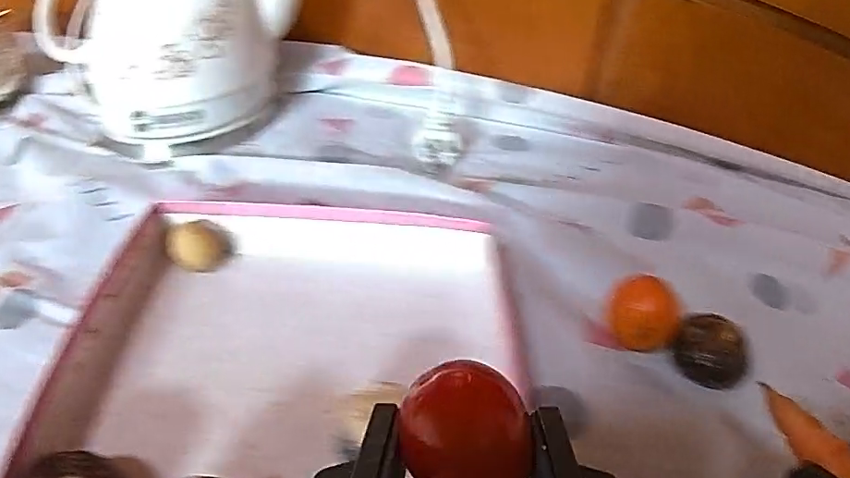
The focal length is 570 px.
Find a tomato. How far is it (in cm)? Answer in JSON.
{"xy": [465, 425], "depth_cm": 10.4}
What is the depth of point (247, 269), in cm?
28.3
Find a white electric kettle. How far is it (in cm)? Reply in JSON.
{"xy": [177, 54], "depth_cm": 32.5}
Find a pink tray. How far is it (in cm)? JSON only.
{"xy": [228, 371], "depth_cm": 23.1}
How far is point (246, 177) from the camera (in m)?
0.346
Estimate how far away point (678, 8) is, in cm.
43.0
